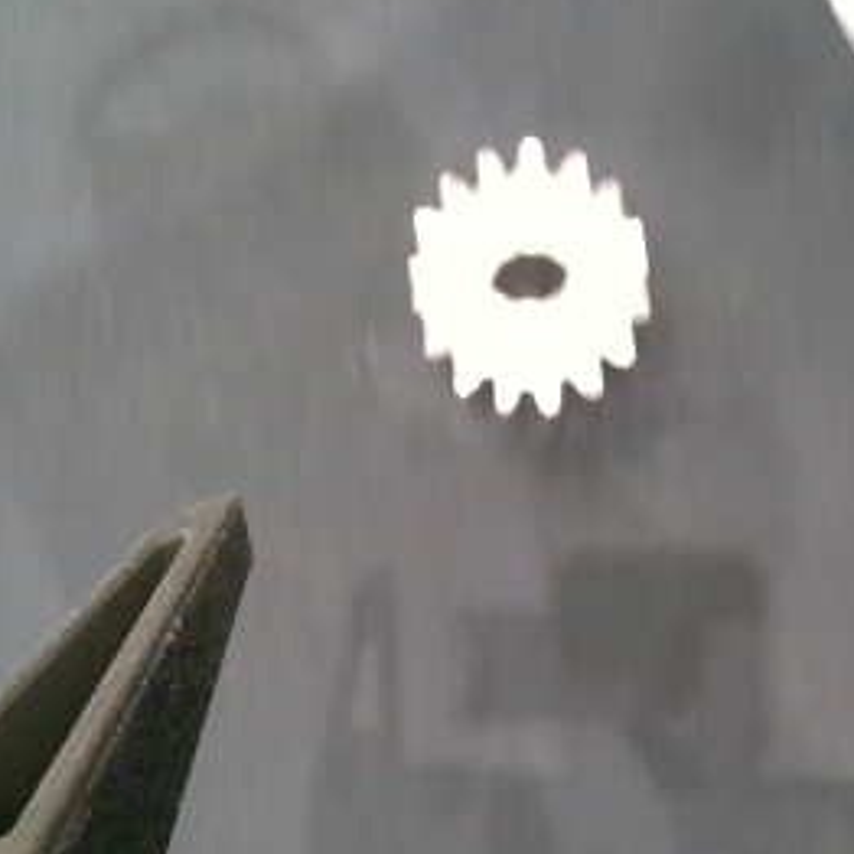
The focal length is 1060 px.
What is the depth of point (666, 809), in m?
0.212
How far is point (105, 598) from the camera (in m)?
0.102
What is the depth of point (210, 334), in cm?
21.1
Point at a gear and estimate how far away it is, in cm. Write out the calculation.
Location: (529, 268)
Opposite edges: (412, 277), (643, 277)
Apparent span = 643 - 412 = 231 px
Real span ≈ 4.2 cm
Depth = focal length × real span / apparent span = 1060 × 4.2 / 231 = 19.3 cm
